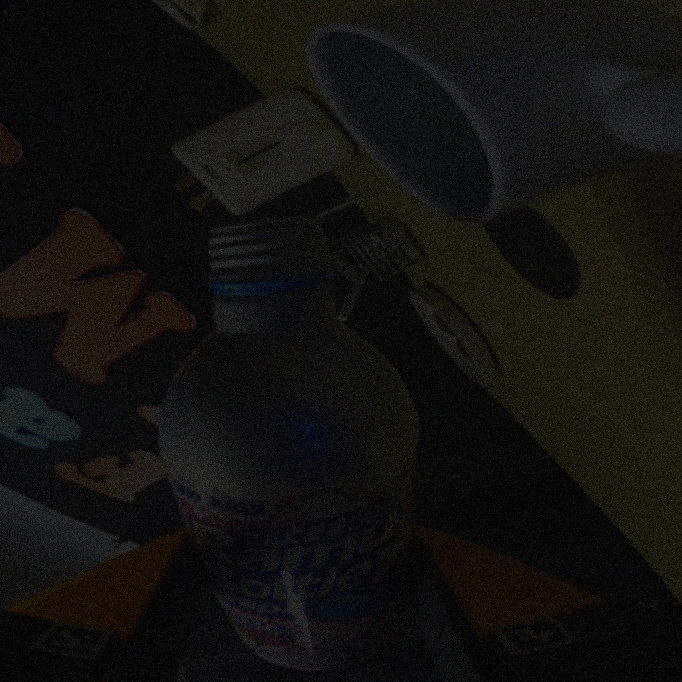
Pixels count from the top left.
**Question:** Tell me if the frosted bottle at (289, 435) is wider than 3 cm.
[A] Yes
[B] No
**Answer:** A

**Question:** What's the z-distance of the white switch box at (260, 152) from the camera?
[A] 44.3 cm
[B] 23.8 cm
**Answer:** A

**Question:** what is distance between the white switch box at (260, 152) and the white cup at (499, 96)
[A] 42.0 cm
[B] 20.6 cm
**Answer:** A

